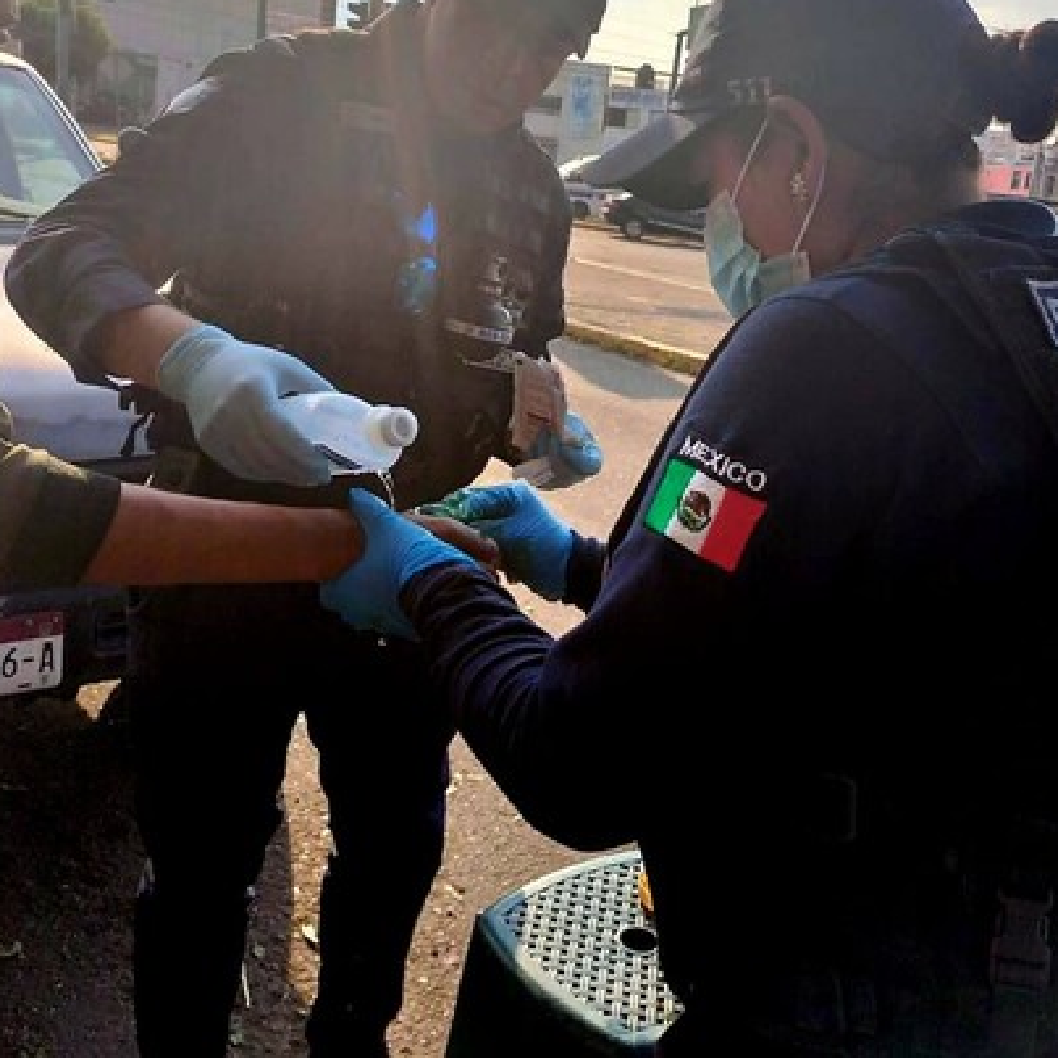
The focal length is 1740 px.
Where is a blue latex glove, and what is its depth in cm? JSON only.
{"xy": [245, 405], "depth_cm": 133.4}
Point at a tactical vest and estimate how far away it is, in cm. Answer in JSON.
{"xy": [381, 248], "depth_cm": 154.4}
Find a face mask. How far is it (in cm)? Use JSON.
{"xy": [744, 258], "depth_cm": 133.3}
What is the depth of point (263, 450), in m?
1.350
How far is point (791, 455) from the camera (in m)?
1.009
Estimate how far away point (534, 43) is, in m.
1.568
